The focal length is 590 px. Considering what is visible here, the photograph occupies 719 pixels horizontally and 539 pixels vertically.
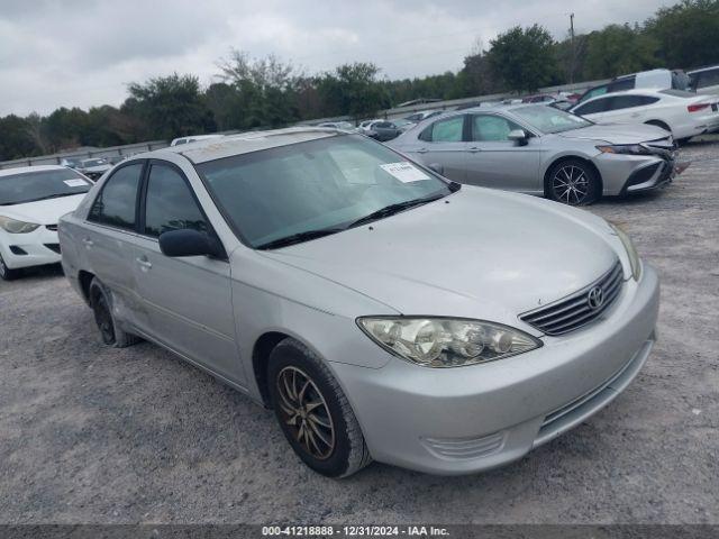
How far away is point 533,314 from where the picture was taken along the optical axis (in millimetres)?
2309

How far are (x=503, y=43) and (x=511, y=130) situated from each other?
3803 centimetres

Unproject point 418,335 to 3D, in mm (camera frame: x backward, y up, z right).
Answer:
(-2244, -251, 225)

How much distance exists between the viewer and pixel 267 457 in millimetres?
3006

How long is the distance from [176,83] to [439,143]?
4849 centimetres

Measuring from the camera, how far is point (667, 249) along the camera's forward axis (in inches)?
214

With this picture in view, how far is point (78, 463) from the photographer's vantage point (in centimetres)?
318

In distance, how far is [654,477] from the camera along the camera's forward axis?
2459 millimetres

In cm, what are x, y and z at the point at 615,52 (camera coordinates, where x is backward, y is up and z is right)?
(-4672, 1729, 2033)

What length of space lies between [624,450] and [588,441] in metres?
0.16

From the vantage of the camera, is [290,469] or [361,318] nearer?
[361,318]

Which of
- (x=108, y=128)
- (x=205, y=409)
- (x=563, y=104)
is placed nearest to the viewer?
(x=205, y=409)

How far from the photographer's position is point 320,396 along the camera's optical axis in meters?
2.51

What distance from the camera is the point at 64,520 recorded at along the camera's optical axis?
8.93 ft

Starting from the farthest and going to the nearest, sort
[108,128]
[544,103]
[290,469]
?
1. [108,128]
2. [544,103]
3. [290,469]

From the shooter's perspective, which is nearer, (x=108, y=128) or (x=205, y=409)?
(x=205, y=409)

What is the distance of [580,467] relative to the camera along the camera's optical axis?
2590mm

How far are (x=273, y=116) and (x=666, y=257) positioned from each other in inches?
1816

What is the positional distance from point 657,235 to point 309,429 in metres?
4.76

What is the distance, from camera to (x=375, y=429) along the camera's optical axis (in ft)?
7.61

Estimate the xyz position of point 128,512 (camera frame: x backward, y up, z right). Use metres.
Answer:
(-2.70, -1.12, -1.06)

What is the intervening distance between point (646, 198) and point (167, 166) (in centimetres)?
659

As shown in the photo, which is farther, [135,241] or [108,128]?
[108,128]
